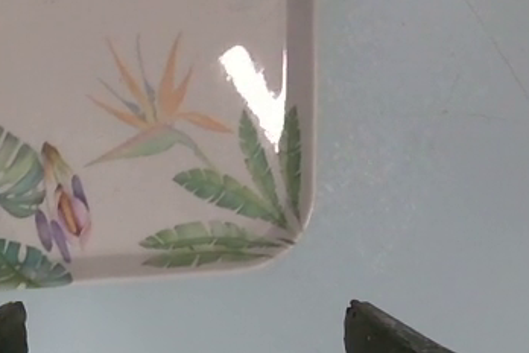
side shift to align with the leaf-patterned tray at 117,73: Left: 36 mm.
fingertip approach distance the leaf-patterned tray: 184 mm.
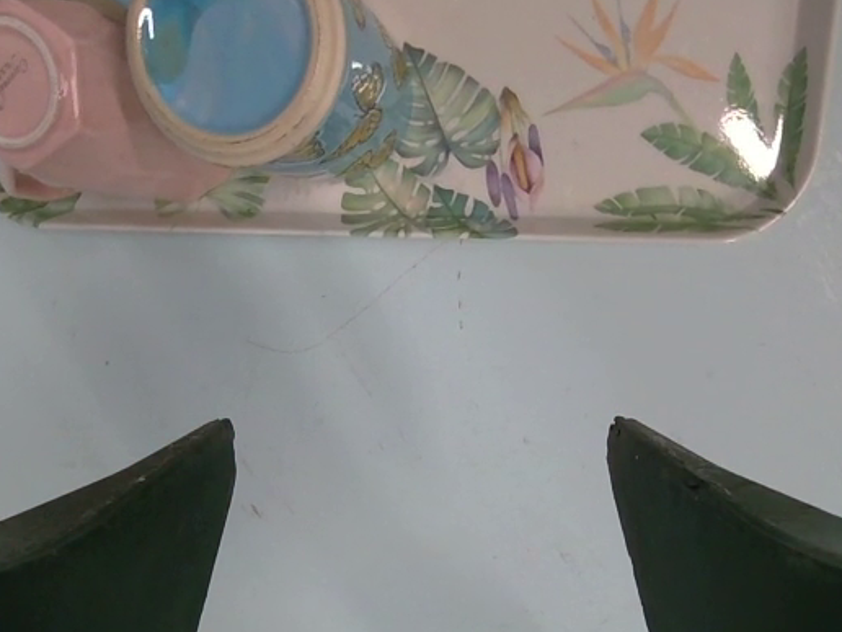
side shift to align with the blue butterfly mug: Left: 54 mm.
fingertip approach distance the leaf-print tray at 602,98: 210 mm.
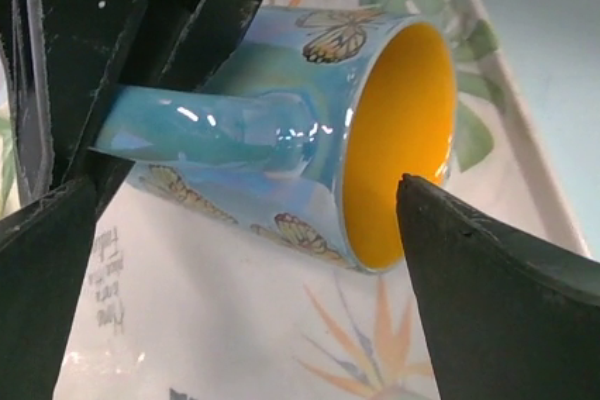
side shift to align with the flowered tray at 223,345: Left: 11 mm.
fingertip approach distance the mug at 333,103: 10 mm.
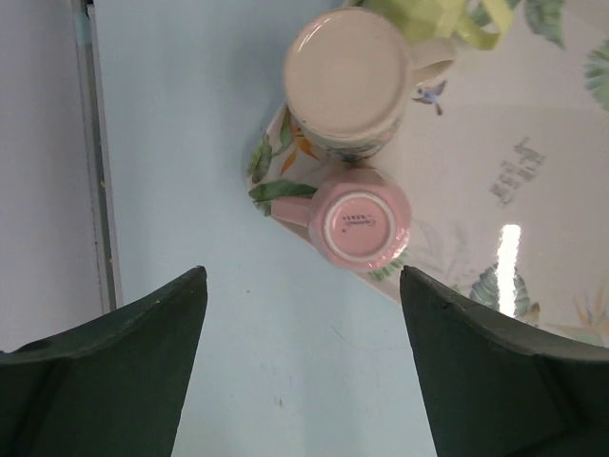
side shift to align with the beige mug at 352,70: Right: 28 mm.
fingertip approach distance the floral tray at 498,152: 186 mm.
